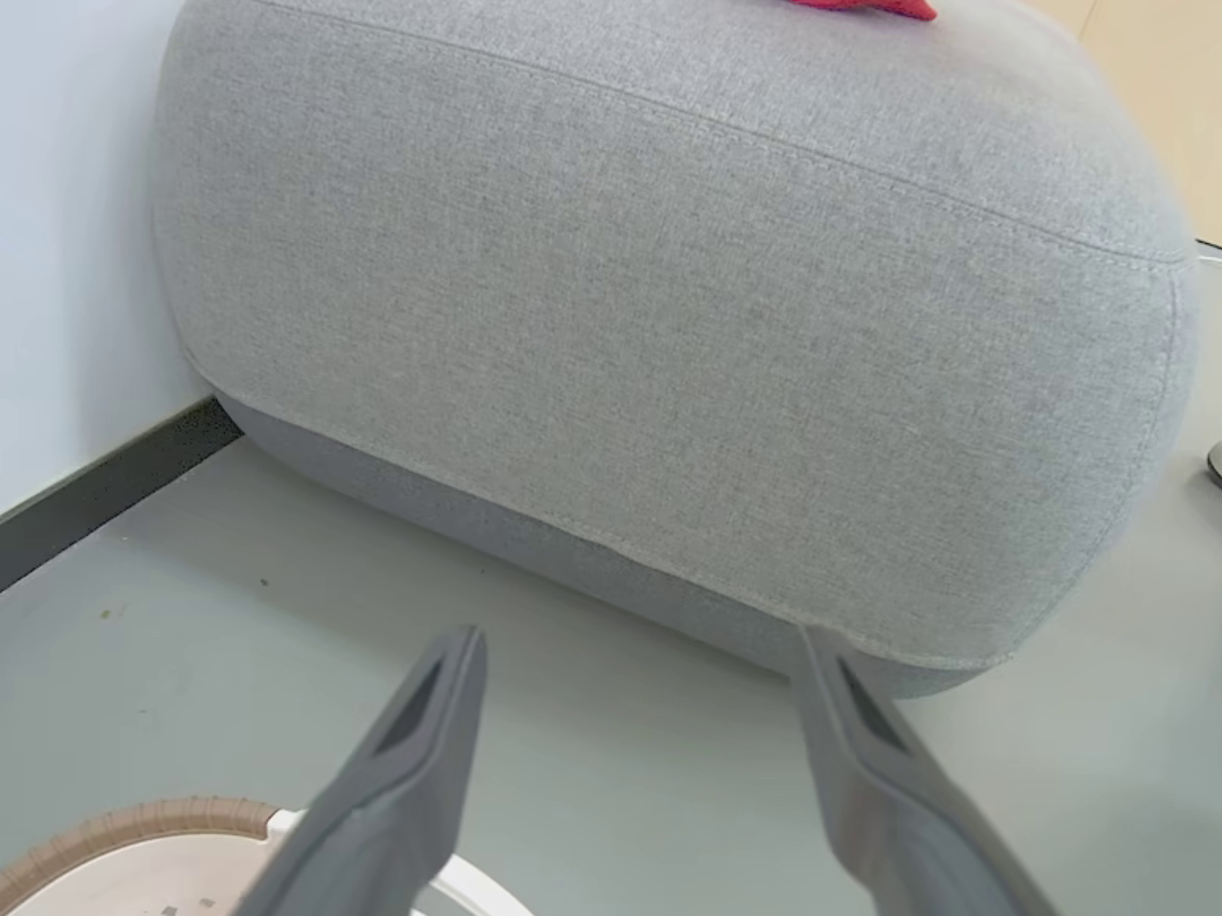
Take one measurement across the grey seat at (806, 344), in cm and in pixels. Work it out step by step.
Real size ~ 53.5 cm
Edges: (185, 344), (1194, 344)
Apparent size = 1194 - 185 = 1009 px
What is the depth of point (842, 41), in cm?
34.9
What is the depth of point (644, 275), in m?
0.334
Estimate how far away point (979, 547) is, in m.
0.354
